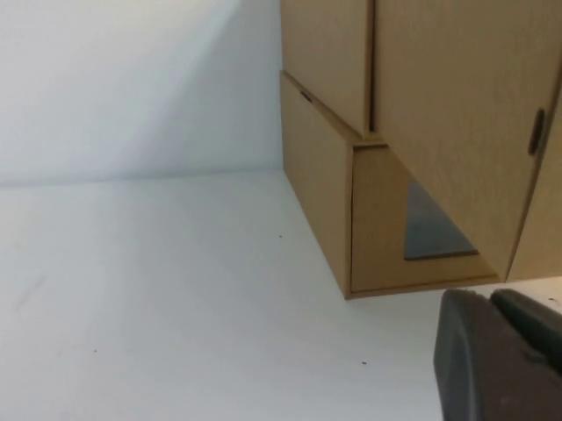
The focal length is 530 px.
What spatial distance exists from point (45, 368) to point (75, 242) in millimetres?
183

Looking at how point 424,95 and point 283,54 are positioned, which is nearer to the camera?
point 424,95

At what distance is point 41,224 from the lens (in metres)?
0.556

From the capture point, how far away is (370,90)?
0.350 meters

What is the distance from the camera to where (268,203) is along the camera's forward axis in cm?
58.1

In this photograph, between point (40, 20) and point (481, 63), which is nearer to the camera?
point (481, 63)

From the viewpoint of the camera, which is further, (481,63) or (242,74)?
(242,74)

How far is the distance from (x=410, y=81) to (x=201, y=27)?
36.8 cm

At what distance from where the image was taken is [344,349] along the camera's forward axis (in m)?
0.365

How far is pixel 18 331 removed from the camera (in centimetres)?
39.6

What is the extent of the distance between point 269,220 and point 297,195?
0.177 feet

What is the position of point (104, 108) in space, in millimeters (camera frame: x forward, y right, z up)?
(615, -205, 123)

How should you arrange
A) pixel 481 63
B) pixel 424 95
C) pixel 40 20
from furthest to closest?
pixel 40 20, pixel 424 95, pixel 481 63

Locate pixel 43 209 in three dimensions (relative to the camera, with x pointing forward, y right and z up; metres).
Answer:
(0.591, -0.263, 0.007)

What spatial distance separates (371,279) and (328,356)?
3.13 inches

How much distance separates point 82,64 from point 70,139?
88mm

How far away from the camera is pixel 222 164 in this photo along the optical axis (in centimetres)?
66.1

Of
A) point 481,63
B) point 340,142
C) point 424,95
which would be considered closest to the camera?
point 481,63

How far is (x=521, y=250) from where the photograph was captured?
218 millimetres

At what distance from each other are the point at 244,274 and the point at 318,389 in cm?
14.5

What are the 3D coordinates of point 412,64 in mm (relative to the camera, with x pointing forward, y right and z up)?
(287, 69, 81)

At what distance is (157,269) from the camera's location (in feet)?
1.533

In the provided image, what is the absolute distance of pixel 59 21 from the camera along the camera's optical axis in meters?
0.573
